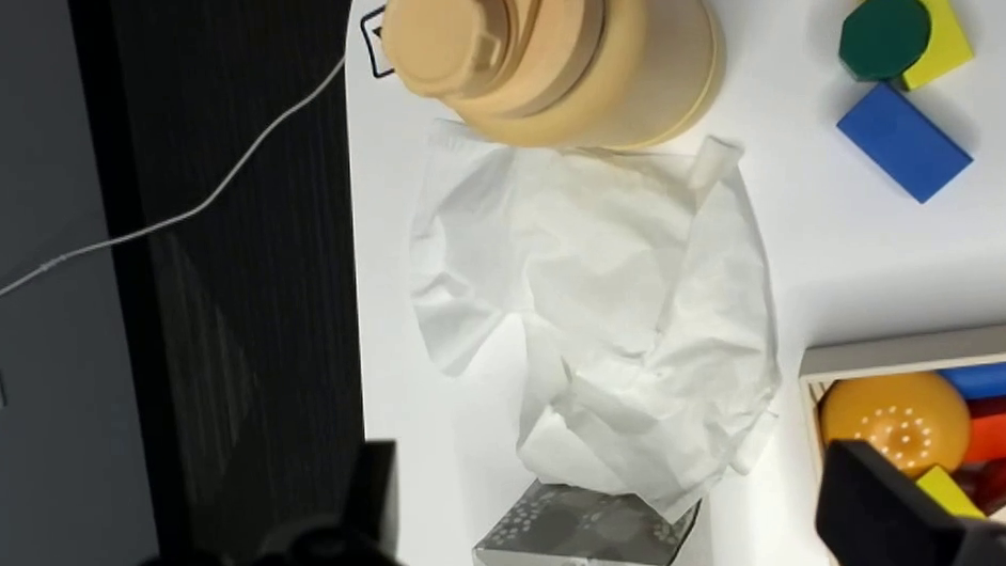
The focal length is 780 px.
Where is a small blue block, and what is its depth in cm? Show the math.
Pixel: (886, 125)
Opposite edges: (858, 101), (947, 182)
Size in pixels = √((947 − 858)² + (182 − 101)²) = 120 px
Actual size ≈ 6.1 cm
Distance from the camera = focal length × actual size ÷ size in pixels = 780 × 6.1 ÷ 120 = 39.6 cm
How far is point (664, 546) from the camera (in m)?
0.42
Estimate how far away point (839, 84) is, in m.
0.43
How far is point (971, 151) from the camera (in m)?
0.41
